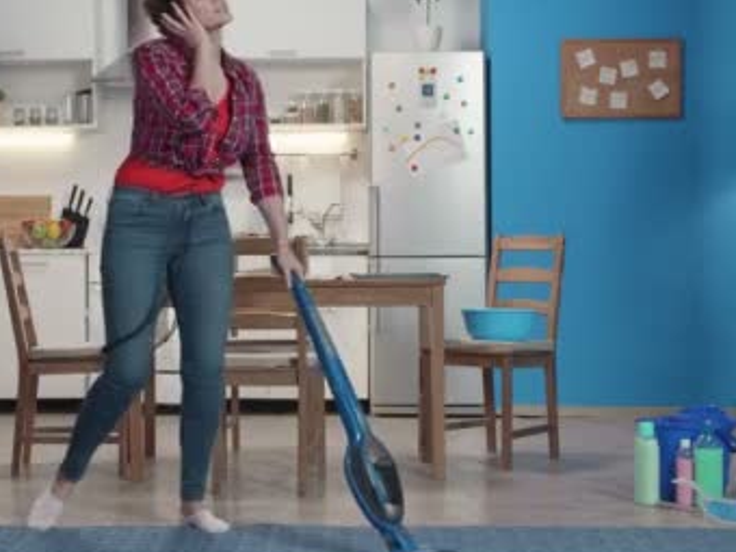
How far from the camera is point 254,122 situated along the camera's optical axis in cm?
354

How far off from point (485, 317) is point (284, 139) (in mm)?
2419

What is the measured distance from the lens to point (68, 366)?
15.0 feet

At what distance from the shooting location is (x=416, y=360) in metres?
6.69

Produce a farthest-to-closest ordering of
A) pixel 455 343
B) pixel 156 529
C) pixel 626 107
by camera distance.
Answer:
pixel 626 107 → pixel 455 343 → pixel 156 529

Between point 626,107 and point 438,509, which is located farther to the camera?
point 626,107

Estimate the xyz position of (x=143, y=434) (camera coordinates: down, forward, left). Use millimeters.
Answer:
(548, 4807, 777)

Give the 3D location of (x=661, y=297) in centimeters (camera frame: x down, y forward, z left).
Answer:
(10, 670, -140)

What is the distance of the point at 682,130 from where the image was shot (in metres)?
6.67

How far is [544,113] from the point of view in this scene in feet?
22.1

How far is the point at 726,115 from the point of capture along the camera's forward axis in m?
6.45

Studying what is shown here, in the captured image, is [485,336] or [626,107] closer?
[485,336]

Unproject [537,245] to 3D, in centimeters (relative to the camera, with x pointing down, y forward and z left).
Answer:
(-12, 565, -69)

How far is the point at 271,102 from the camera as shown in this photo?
721cm

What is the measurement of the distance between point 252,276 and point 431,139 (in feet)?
8.00

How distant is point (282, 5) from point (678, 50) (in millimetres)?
1945

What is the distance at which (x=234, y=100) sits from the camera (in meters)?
3.50

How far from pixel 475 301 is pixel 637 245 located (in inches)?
32.2

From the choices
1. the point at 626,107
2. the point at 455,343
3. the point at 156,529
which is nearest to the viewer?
the point at 156,529

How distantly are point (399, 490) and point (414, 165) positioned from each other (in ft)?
11.7

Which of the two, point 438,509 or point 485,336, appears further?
point 485,336

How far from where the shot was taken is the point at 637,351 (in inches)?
264

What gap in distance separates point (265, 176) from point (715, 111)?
3.49 metres
